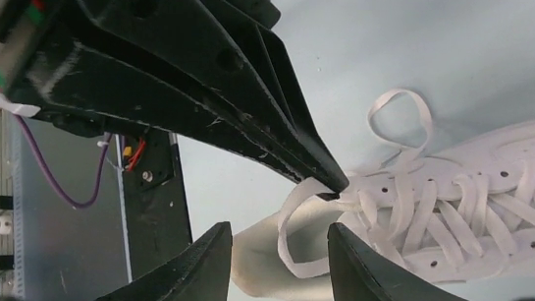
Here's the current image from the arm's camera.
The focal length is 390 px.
the shoe seen at (497, 205) approach-axis distance ahead of gripper (mm): 38
the shoe seen at (497, 205) offset from gripper (L/R) (mm): 115 right
